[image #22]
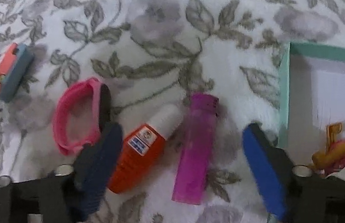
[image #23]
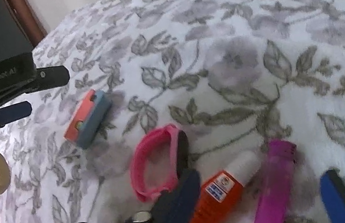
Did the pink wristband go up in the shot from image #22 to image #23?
no
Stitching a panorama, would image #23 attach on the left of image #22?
yes
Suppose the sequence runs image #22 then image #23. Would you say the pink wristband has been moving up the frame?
no
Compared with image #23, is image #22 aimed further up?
no
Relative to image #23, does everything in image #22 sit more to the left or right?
left
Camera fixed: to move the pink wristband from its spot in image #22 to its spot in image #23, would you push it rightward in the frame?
yes
